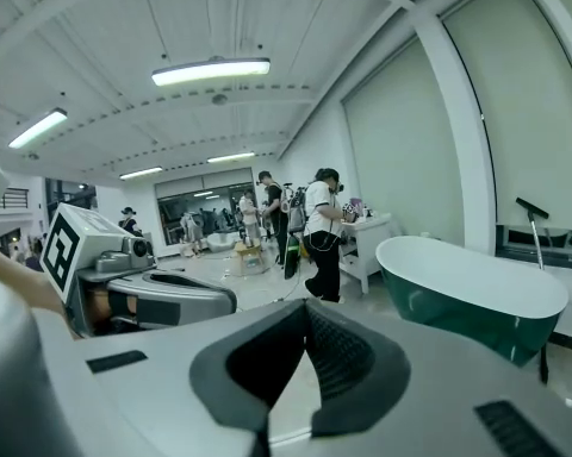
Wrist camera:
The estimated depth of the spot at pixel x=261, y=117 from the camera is 320.5 cm.
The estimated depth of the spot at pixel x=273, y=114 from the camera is 317.4 cm.
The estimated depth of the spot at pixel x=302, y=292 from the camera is 222.5 cm.
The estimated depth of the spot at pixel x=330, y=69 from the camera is 182.9 cm.
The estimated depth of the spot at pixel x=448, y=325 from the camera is 70.8 cm.
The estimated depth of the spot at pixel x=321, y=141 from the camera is 293.1 cm.
